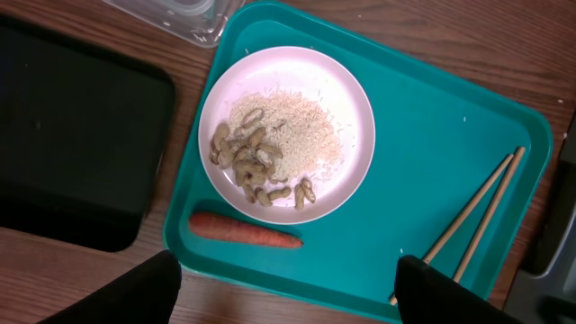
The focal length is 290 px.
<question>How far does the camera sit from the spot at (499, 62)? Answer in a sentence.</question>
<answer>The estimated depth of the spot at (499, 62) from the camera is 34.5cm.</answer>
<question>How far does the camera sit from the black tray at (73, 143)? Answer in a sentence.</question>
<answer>The estimated depth of the black tray at (73, 143) from the camera is 29.9cm.</answer>
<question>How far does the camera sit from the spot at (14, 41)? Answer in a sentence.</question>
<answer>The estimated depth of the spot at (14, 41) from the camera is 27.9cm.</answer>
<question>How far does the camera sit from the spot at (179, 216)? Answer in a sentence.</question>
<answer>The estimated depth of the spot at (179, 216) from the camera is 32.1cm.</answer>
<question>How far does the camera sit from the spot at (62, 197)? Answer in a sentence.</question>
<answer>The estimated depth of the spot at (62, 197) from the camera is 30.6cm.</answer>
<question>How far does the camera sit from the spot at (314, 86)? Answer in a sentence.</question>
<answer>The estimated depth of the spot at (314, 86) from the camera is 31.6cm.</answer>
